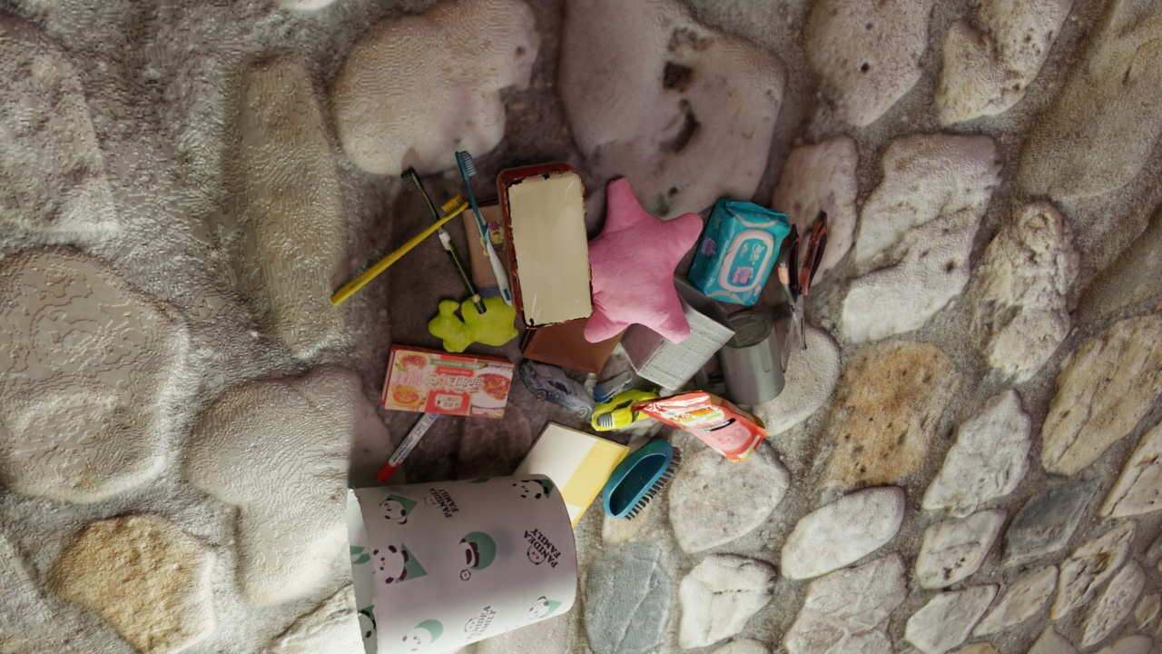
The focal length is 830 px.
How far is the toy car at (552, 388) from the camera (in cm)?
106.7
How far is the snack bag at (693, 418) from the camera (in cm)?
114.4
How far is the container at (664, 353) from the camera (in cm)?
106.2
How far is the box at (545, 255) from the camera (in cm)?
89.4
